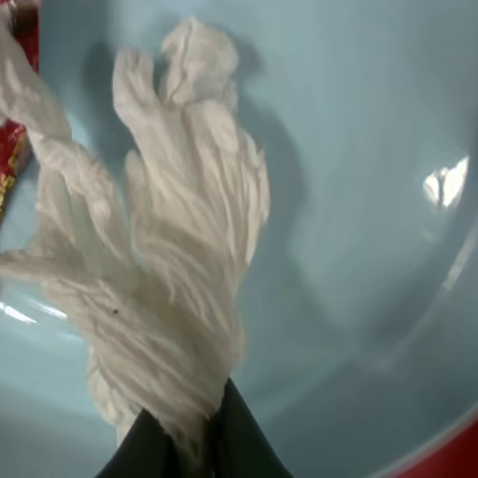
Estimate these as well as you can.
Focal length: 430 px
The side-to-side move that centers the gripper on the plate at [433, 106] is 2in right.
